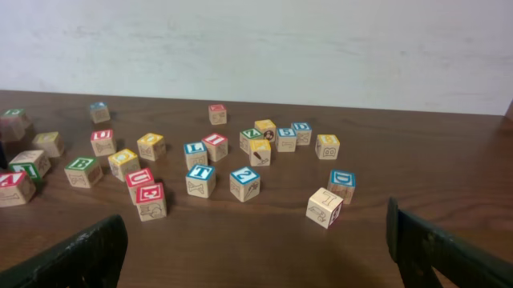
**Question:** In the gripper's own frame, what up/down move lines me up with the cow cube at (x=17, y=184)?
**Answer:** 10.3 centimeters down

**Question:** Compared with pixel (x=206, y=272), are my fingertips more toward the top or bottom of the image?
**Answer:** top

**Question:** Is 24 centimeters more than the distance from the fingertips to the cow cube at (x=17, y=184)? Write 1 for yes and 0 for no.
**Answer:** 0

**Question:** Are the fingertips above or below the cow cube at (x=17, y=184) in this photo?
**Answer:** below

